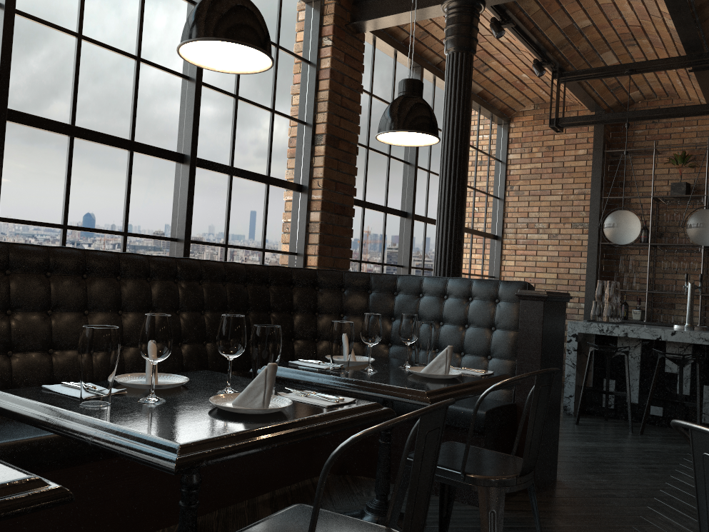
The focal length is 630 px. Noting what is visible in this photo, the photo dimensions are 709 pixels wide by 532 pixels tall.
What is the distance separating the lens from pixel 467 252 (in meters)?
7.86

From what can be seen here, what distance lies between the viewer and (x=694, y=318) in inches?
298

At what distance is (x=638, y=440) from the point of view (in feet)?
17.0

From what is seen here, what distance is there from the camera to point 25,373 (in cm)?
270

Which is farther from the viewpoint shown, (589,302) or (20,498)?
(589,302)

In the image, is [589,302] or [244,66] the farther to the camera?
[589,302]

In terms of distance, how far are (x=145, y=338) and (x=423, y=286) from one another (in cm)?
265

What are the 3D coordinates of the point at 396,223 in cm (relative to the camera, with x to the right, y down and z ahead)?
(43, -43, 645)

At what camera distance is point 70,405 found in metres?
1.66

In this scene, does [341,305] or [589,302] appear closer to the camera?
[341,305]

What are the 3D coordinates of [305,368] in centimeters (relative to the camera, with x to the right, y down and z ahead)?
(-20, 43, 264)

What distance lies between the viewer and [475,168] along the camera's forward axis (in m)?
7.97

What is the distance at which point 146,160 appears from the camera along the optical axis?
13.0 feet

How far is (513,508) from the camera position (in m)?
3.33

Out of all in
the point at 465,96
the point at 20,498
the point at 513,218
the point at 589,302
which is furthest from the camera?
the point at 513,218

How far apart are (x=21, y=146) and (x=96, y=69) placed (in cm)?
66

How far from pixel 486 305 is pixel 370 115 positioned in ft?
8.93

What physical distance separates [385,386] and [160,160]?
2.44 meters

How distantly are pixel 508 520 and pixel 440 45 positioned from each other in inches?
192

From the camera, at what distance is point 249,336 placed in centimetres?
386

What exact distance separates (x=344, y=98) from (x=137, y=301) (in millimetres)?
2791

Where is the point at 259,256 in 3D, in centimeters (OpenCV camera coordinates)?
(-72, -8, 482)

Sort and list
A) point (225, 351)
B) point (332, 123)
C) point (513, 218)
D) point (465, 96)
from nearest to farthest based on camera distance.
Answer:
point (225, 351), point (465, 96), point (332, 123), point (513, 218)
